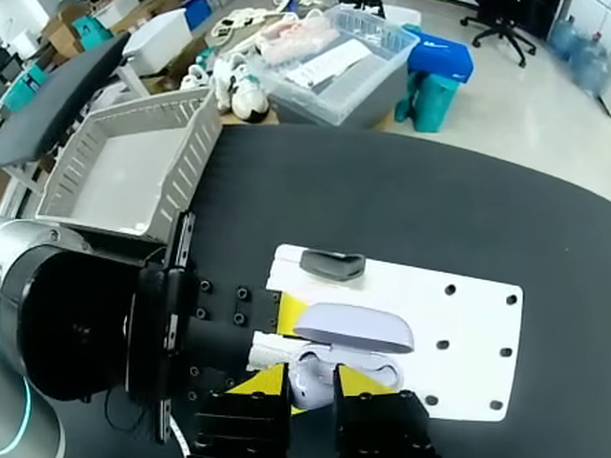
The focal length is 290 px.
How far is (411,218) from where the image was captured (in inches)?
13.16

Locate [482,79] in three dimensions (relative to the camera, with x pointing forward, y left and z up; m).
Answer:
(1.448, -1.116, 1.002)

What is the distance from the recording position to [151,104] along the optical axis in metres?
0.423

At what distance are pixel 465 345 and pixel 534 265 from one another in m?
0.146

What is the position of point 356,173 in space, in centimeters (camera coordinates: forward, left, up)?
(37.2, -6.6, 7.4)

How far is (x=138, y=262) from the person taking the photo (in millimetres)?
374

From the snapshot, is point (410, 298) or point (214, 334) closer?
point (410, 298)

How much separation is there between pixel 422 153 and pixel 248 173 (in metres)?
0.243

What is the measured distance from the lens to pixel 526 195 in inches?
12.66

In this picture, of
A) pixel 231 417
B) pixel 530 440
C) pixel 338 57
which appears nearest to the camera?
pixel 231 417

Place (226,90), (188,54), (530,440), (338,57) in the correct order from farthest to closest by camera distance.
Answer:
(188,54), (226,90), (338,57), (530,440)

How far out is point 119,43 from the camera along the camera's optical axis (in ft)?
2.903

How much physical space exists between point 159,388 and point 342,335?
10.1 centimetres

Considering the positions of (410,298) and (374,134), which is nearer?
(410,298)

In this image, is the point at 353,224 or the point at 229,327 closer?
the point at 229,327

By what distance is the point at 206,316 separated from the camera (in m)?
0.132

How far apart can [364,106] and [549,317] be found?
56.3cm

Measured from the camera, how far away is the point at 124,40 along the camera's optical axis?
35.82 inches

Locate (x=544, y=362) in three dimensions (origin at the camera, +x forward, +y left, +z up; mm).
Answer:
(233, -287, -151)

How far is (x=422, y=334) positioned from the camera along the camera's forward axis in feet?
0.893

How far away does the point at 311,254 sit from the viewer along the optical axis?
0.300m

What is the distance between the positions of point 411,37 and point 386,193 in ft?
1.662

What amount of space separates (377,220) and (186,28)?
1.682 m
